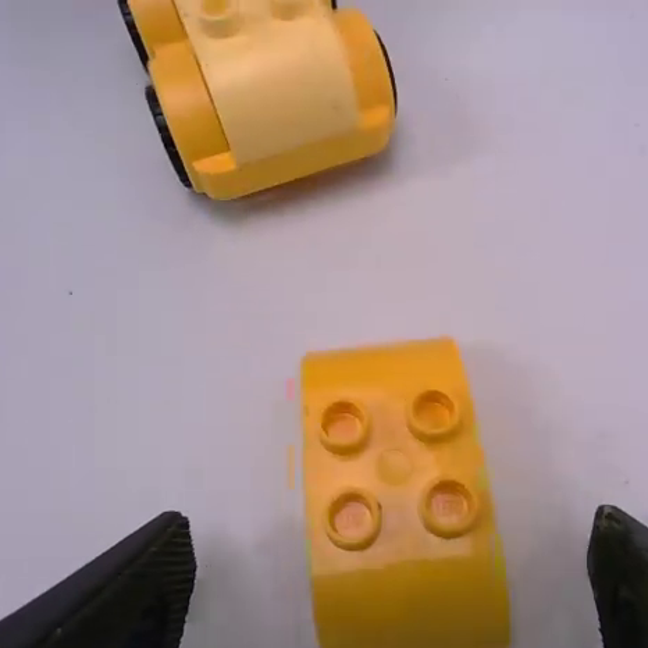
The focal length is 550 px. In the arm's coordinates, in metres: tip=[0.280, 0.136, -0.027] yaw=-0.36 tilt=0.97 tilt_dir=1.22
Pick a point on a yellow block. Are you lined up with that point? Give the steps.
Yellow block: at (406, 559)
Going straight down, the gripper lands at: (389, 540)
Offset right in the picture: about 0.003 m
Offset up in the picture: about -0.004 m
Picture right, in the arm's axes = (cos(yaw), sin(yaw)) = (cos(-0.36), sin(-0.36)) = (0.936, -0.352)
Picture up, in the arm's axes = (-sin(yaw), cos(yaw)) = (0.352, 0.936)
Move = offset right * picture right + offset up * picture up = 0.003 * (0.936, -0.352) + (-0.004) * (0.352, 0.936) = (0.001, -0.005) m
Goal = tip + move = (0.280, 0.136) + (0.001, -0.005) = (0.281, 0.131) m
Length of the move = sqrt(0.001^2 + (-0.005)^2) = 0.005 m
Lined up (within 0.02 m)? 0.005 < 0.02, so yes
